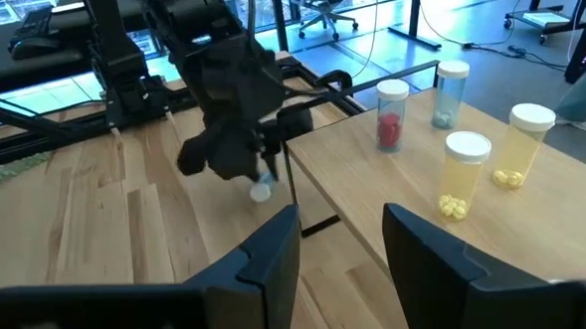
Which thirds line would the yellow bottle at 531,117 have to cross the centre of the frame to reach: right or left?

Left.

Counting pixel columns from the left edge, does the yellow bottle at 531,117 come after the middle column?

Yes.

